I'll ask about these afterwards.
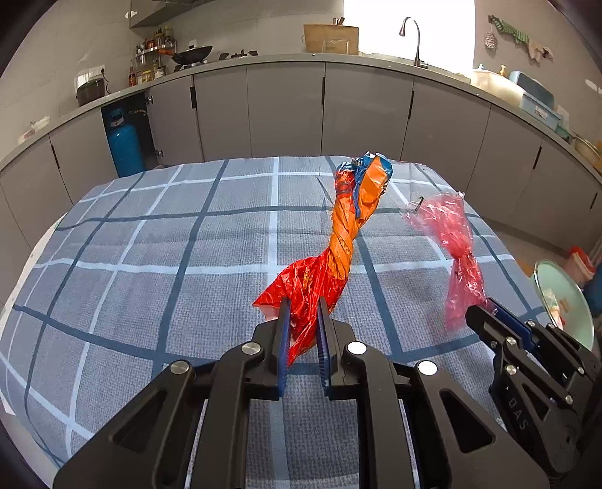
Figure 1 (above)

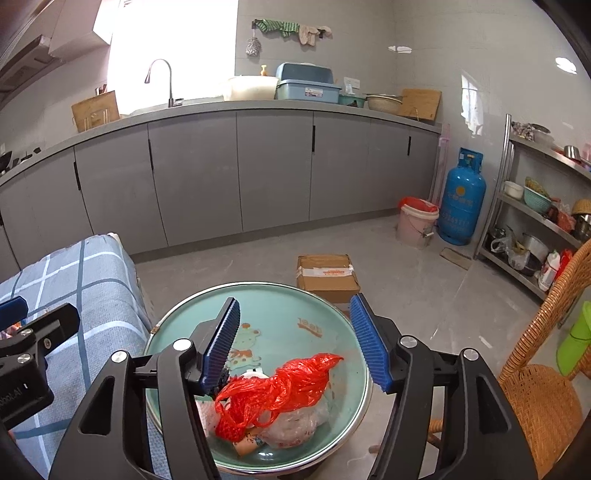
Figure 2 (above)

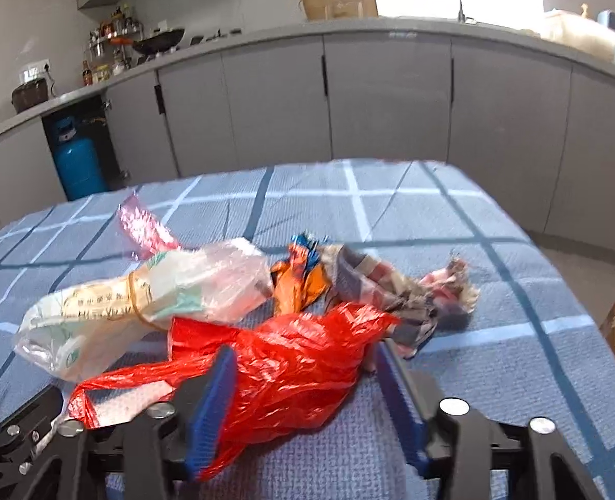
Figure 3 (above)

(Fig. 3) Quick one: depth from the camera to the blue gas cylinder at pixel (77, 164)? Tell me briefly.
About 1378 mm from the camera.

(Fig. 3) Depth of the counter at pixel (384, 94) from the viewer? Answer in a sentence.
I'd estimate 958 mm.

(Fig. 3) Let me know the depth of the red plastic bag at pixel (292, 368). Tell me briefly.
Roughly 125 mm.

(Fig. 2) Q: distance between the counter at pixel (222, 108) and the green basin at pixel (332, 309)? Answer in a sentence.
That's roughly 991 mm.

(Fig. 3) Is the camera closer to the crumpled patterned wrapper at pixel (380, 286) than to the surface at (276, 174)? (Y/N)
Y

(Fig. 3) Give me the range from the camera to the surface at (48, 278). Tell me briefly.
About 268 mm.

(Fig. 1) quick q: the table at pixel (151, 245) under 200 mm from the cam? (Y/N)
N

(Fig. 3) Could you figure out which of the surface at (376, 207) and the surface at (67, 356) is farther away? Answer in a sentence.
The surface at (376, 207) lies farther out.

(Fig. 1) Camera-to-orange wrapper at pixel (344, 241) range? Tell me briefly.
Around 137 mm.

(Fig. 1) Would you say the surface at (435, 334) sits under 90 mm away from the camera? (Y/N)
N

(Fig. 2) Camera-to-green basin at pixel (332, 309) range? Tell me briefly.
Around 236 mm.

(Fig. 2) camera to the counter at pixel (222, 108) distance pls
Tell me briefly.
About 868 mm from the camera.

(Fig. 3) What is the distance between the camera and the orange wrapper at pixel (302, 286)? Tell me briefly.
197 mm, roughly.

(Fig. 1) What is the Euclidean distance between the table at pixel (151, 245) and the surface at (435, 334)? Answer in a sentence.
It's about 344 mm.

